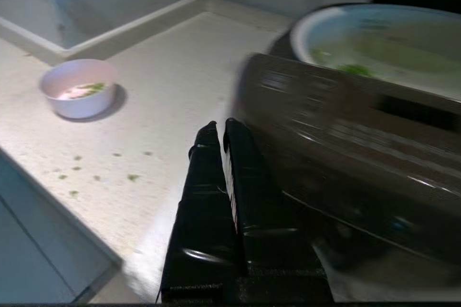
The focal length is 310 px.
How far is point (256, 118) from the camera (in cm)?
19.1
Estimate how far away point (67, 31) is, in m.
0.54
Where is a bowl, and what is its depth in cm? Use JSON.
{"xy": [84, 71], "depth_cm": 52.9}
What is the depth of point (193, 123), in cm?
47.1
